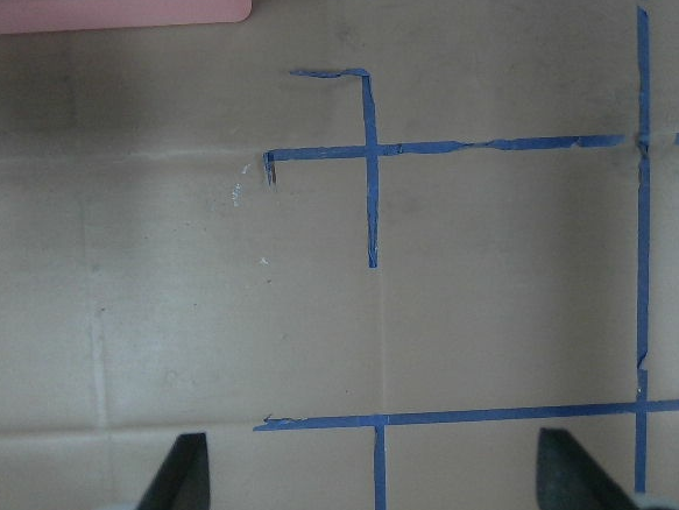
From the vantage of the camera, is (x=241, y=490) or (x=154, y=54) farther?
(x=241, y=490)

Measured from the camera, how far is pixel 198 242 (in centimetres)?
47.1

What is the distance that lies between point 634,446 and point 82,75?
596 mm

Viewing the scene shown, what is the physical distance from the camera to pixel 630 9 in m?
0.46

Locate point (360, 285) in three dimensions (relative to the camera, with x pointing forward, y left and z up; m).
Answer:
(0.481, -0.019, -0.027)

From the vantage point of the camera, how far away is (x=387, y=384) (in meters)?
0.49

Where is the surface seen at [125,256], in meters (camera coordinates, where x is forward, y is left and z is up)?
(0.470, 0.188, -0.002)

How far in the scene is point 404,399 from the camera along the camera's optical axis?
0.49 metres

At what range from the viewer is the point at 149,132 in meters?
0.46

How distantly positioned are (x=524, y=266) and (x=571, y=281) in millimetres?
45

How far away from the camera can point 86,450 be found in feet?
1.60

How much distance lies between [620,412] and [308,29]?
1.455 ft

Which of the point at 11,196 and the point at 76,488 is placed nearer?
the point at 11,196

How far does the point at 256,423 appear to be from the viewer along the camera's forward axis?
491 millimetres

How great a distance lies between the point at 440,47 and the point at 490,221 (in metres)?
0.16

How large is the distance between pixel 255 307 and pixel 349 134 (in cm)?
17.3

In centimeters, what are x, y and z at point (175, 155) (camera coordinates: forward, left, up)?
(46.3, 14.2, 8.6)

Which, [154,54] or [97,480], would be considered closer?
[154,54]

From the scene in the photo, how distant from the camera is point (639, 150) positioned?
0.48 meters

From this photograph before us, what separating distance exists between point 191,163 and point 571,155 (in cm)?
33.1

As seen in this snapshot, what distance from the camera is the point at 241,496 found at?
19.61 inches
